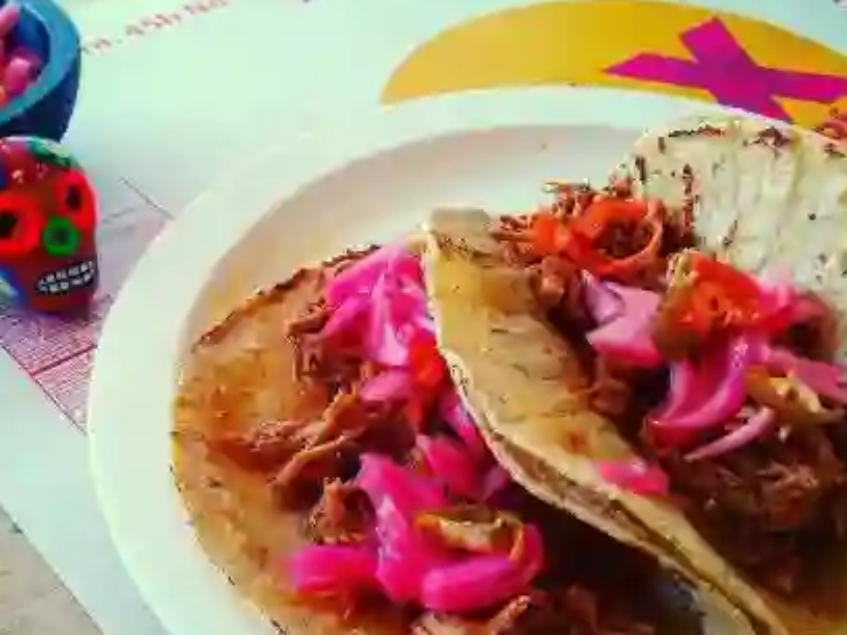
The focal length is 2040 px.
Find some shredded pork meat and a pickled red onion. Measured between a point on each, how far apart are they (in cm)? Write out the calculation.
Shredded pork meat: at (480, 528), depth ≈ 41.1 cm
Pickled red onion: at (397, 486), depth ≈ 42.9 cm
Difference in the image plane ≈ 1.8 cm
Depth difference = 42.9 - 41.1 = 1.8 cm
Total distance = √(difference in the image plane² + depth difference²) = √(1.8² + 1.8²) = 2.5 cm
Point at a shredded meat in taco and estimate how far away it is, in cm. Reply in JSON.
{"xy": [453, 530], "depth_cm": 41.1}
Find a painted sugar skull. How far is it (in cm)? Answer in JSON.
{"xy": [28, 223], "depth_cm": 49.3}
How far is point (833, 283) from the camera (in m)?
0.455
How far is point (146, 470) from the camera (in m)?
0.431
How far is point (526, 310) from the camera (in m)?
0.459
